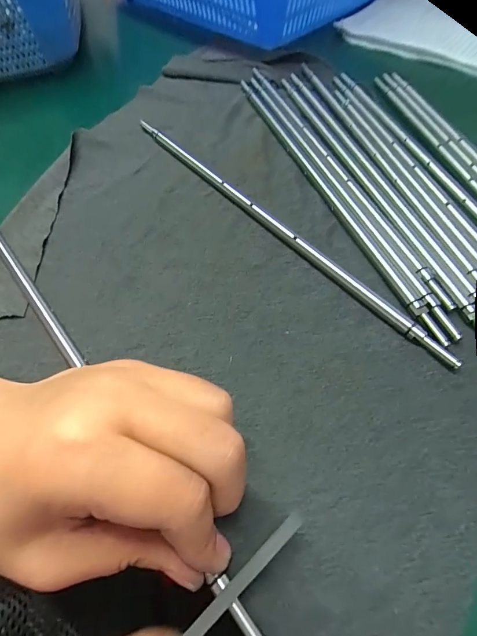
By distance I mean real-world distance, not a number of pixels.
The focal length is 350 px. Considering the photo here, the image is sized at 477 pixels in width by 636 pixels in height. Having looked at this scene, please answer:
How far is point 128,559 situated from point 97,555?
0.01m

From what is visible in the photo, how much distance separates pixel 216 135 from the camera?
282mm

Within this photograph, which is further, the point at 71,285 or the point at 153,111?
the point at 153,111

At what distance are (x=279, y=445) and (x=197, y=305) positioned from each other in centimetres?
8.6

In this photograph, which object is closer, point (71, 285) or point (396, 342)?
point (396, 342)

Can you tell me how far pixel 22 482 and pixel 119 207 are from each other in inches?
7.61

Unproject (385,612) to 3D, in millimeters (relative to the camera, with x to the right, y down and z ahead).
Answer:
(52, 103, 122)

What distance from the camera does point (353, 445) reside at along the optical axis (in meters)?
0.15

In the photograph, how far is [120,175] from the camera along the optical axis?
0.26 meters

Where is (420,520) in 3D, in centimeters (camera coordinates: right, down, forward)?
(7.1, 7.9, 13.6)

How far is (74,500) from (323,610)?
0.10 m

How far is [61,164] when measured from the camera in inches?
10.10

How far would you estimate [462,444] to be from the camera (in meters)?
0.15

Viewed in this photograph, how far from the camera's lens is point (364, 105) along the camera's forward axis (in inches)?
9.99

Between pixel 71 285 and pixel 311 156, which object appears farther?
pixel 311 156

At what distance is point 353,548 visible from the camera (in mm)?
133

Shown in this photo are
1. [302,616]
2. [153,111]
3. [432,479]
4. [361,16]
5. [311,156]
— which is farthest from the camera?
[361,16]

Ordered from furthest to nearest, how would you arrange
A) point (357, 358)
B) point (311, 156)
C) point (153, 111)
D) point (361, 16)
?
point (361, 16) > point (153, 111) > point (311, 156) > point (357, 358)

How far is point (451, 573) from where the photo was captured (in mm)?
127

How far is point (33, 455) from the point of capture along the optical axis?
0.10 meters

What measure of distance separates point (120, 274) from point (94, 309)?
0.088 feet

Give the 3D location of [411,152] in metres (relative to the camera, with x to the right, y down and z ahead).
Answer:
(0.122, -0.116, 0.245)

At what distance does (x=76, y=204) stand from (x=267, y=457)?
0.21 m
